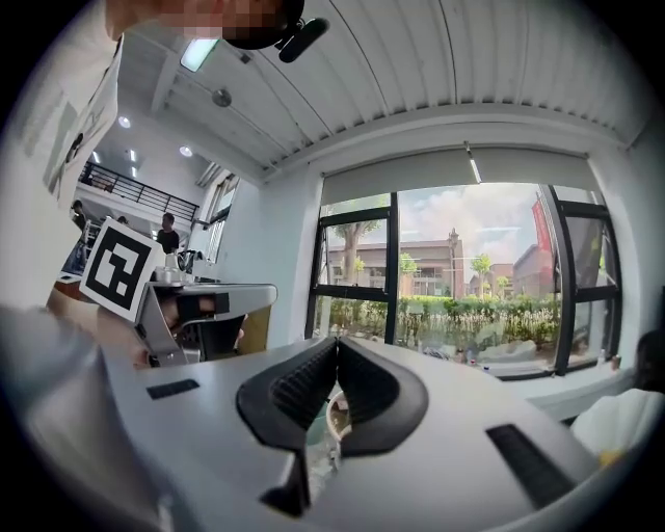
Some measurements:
Tell me the distance from the viewpoint to pixel (336, 218).
A) 51 cm
B) 178 cm
C) 95 cm
-> B
Say the depth of pixel (265, 341).
A) 156 cm
B) 78 cm
-> A
Which has the larger depth value, pixel (263, 178) or pixel (413, 293)?
A) pixel (413, 293)
B) pixel (263, 178)
-> B
Pixel (230, 246) closer than pixel (376, 265)?
A) Yes
B) No
-> B
Could you check if pixel (318, 235) is closer to the camera than 400 cm?
A) No
B) Yes
-> B
